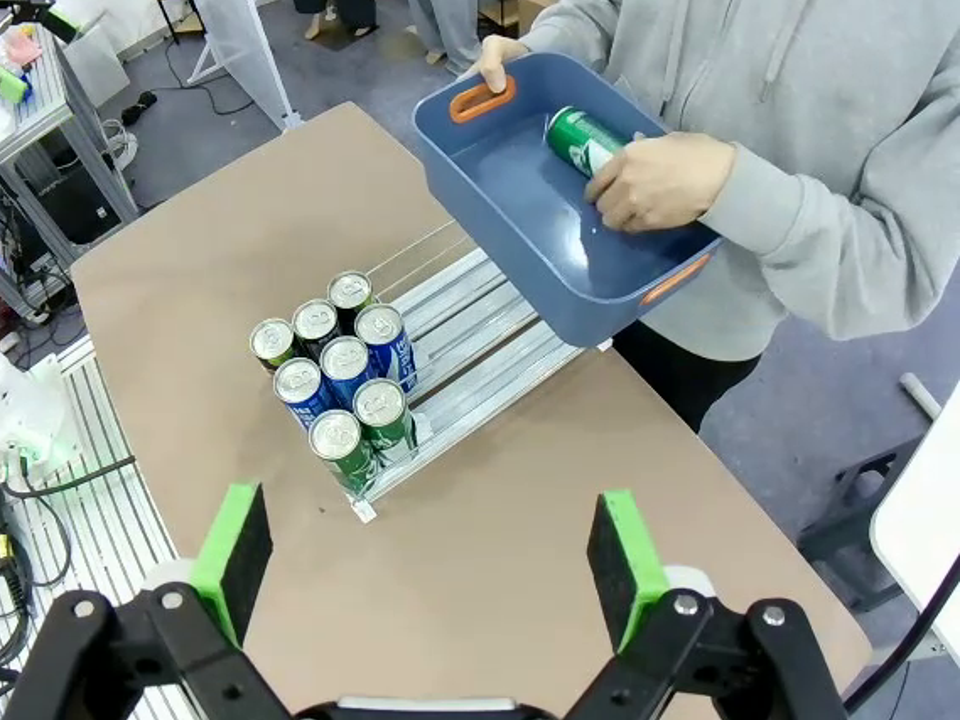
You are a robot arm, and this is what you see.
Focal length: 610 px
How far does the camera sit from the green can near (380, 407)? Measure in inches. The depth of the green can near (380, 407) is 23.3 in.
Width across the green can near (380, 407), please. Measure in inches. The span of the green can near (380, 407) from edge to edge is 1.9 in.
